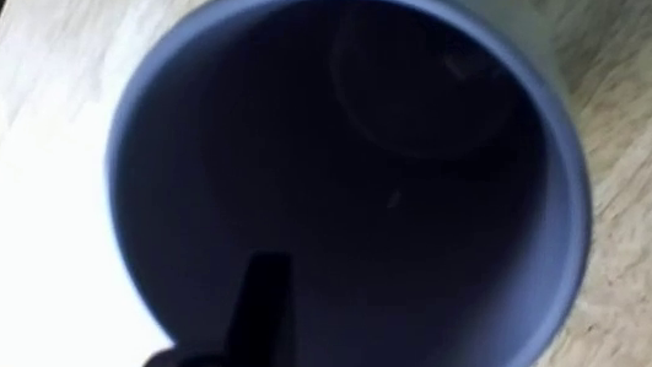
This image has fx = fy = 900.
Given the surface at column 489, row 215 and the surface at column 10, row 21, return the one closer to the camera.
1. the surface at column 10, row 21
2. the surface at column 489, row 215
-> 2
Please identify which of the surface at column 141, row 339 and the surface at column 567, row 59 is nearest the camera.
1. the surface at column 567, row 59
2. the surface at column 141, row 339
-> 1
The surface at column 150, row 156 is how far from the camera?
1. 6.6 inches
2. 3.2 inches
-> 1
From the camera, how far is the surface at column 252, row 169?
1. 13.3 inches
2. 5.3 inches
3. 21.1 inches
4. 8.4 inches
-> 4
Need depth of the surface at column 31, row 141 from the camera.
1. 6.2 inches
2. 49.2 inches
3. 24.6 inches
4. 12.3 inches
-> 4
